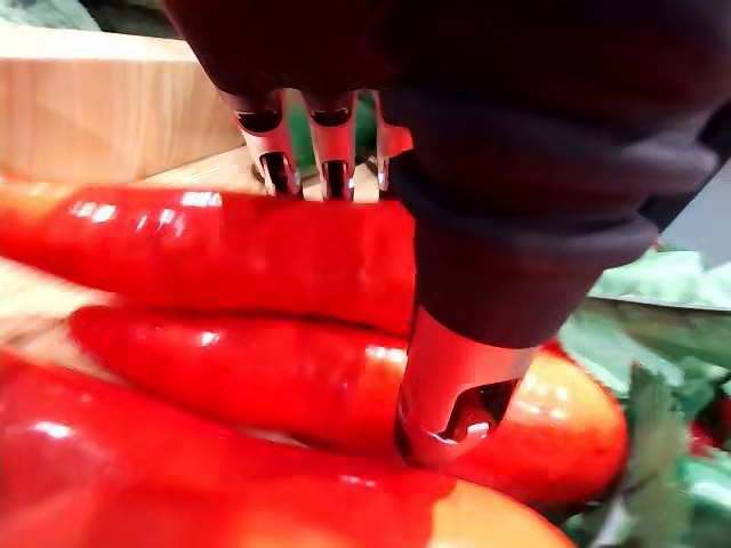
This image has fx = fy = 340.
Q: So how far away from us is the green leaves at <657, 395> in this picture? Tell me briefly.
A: The green leaves at <657, 395> is at a depth of 0.109 metres.
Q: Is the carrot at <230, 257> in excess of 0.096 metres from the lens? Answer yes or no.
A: yes
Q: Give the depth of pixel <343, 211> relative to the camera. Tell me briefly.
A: Pixel <343, 211> sits 0.128 metres from the camera.
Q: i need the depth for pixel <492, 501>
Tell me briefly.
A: Pixel <492, 501> lies at roughly 0.106 metres from the camera.
